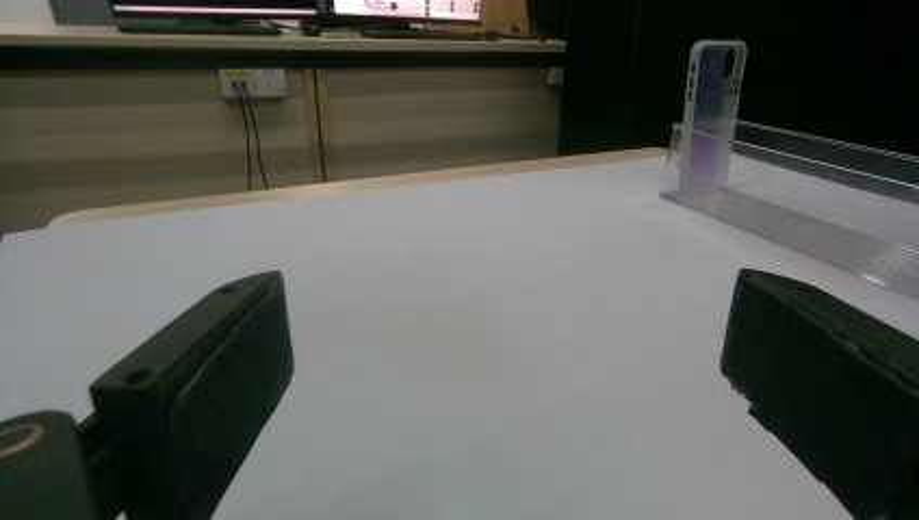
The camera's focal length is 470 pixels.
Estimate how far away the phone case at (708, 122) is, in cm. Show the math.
Real size ≈ 14.1 cm
Edges: (699, 188), (720, 42)
Size in the image = √((720 − 699)² + (188 − 42)²) = 148 px
Depth = focal length × real size ÷ size in the image = 470 × 14.1 ÷ 148 = 44.8 cm
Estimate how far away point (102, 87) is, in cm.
114.8
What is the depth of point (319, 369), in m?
0.24
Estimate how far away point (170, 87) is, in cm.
121.8
